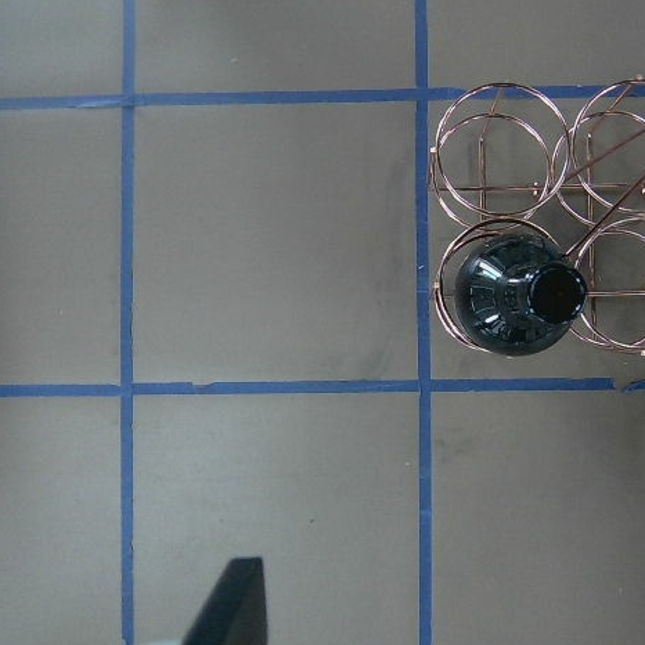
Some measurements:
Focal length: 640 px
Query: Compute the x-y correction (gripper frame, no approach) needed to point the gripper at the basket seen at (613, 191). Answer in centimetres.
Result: Right 15.4 cm and up 13.8 cm
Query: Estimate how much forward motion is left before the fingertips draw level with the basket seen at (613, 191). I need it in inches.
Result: 14.8 in
